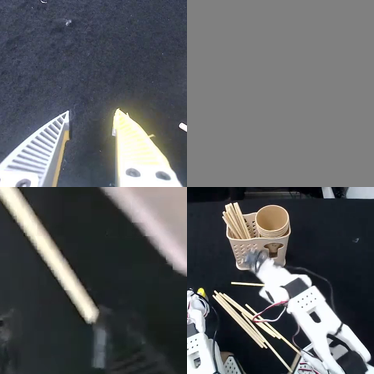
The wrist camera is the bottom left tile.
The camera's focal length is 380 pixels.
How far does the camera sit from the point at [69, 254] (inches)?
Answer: About 8.4in.
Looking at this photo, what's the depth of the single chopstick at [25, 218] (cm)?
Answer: About 20.6cm from the camera.
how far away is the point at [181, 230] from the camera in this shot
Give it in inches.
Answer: It's about 8.4in away.
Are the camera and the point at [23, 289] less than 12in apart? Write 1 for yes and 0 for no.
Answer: 1
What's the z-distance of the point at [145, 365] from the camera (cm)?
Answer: It's roughly 10.4cm from the lens.
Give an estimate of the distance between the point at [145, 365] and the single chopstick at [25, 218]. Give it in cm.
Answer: 12.7cm
